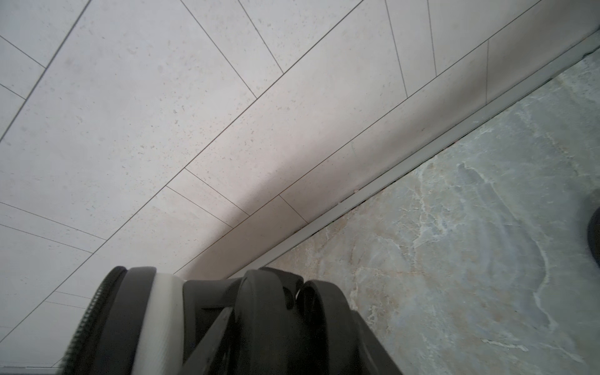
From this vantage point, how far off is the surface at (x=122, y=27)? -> 168 millimeters.
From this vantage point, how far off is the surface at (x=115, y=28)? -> 167 millimeters.
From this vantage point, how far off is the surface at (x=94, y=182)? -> 238 millimeters.
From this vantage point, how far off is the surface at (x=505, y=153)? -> 235 millimeters.
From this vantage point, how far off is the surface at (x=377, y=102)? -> 258 millimeters.
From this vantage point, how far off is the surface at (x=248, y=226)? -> 348 millimeters.
